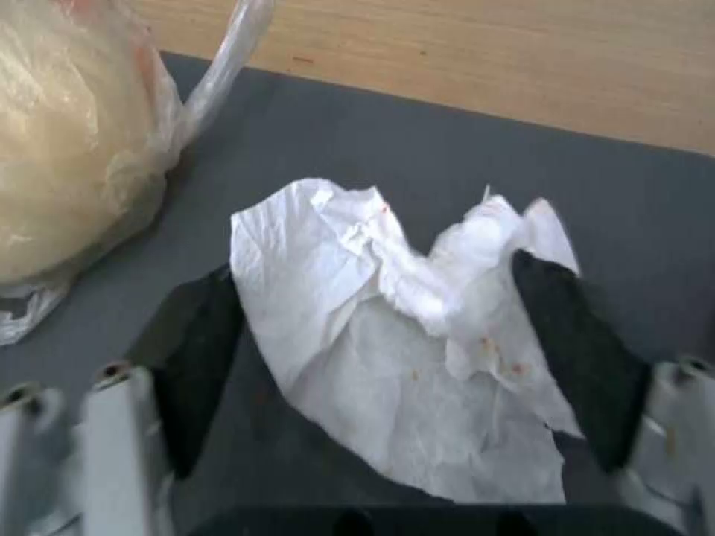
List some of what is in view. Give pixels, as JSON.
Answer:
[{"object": "crumpled white tissue", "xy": [402, 336]}]

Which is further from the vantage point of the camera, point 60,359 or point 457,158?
point 457,158

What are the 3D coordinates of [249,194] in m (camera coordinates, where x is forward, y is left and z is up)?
(0.137, 0.041, 0.021)

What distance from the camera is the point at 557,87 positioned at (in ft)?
0.76

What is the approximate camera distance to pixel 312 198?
115 mm

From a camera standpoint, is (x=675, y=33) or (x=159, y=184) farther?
(x=675, y=33)

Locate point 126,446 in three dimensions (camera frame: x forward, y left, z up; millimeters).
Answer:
(62, 40, -23)

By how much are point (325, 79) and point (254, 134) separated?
0.06 meters

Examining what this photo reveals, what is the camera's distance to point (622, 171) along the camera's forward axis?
189mm

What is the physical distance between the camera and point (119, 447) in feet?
0.20

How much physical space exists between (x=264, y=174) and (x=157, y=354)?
77 mm

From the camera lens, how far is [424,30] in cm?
24.5

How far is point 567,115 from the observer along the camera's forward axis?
0.702 feet

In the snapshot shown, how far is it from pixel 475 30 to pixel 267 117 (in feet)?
0.58

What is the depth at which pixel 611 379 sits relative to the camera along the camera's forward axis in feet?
0.28

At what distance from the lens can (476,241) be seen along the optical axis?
12.6 centimetres

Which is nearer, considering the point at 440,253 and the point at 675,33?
the point at 440,253
